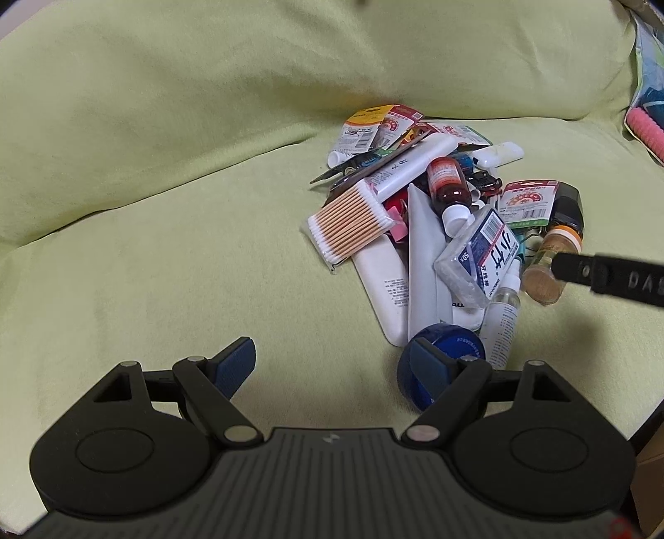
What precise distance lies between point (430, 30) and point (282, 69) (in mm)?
268

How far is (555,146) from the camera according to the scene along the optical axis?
18.11 inches

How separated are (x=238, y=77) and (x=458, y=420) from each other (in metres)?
0.52

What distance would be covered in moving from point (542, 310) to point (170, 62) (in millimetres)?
601

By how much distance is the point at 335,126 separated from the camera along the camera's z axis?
527 mm

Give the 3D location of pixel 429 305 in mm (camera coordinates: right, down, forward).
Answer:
(73, 23, 233)

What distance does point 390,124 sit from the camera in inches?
19.48

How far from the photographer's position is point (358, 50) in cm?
42.2

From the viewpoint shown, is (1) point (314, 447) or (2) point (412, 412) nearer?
(1) point (314, 447)

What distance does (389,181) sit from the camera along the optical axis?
0.34 metres

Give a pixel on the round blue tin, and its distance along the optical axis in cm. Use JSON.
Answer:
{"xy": [455, 343], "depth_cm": 19.4}

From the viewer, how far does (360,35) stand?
40.4 centimetres

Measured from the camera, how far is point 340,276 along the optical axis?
302 millimetres

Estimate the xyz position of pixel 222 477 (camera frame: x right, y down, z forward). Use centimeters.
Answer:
(-2.1, 3.8, 4.8)

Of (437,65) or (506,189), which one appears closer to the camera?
(506,189)

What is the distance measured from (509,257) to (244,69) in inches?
17.96

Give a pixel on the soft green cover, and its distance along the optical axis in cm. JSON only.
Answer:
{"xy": [166, 257], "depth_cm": 34.6}

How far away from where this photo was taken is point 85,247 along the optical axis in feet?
1.27
